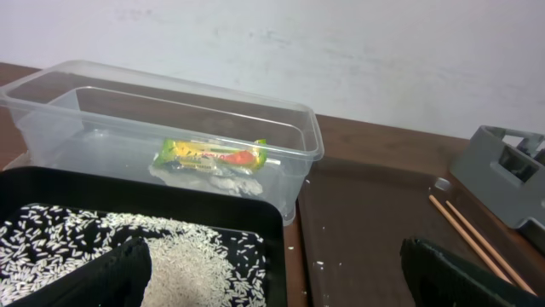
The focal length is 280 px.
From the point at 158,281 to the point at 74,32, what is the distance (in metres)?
0.51

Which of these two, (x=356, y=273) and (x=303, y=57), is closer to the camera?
(x=356, y=273)

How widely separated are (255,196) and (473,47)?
1.946 feet

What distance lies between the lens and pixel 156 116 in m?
0.39

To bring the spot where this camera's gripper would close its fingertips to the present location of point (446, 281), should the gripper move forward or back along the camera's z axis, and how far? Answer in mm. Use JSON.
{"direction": "back", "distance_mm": 22}

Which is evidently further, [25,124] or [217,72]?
[217,72]

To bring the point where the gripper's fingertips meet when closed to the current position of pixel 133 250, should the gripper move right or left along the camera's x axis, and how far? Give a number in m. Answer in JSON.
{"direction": "left", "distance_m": 0.043}

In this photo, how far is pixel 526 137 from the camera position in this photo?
537mm

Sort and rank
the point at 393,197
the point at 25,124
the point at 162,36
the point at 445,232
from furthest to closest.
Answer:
the point at 162,36, the point at 393,197, the point at 445,232, the point at 25,124

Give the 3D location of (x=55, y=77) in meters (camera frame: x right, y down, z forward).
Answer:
(-0.254, -0.089, 0.317)

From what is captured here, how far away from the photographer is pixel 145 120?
39.1 cm

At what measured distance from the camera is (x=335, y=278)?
283mm

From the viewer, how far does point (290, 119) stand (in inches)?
15.17

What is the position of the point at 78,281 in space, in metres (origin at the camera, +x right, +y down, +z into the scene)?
(-0.045, 0.030, 0.063)

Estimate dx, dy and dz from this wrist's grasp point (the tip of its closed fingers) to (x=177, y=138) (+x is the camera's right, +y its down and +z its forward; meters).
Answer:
(-0.091, -0.048, 0.167)

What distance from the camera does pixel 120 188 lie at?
28.0 cm

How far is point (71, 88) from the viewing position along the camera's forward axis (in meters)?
0.35

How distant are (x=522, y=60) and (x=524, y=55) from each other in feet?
0.04

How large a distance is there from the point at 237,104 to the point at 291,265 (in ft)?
0.71

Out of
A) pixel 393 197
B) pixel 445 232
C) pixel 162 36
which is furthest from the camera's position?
pixel 162 36

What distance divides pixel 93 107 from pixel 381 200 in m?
0.43

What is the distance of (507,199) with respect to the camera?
43.4 centimetres

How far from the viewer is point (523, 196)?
413 millimetres

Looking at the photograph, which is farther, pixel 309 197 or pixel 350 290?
pixel 309 197

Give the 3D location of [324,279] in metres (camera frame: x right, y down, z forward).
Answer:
(0.051, 0.127, 0.279)

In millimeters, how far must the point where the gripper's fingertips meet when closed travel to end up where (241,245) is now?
207

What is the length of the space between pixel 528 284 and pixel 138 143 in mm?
476
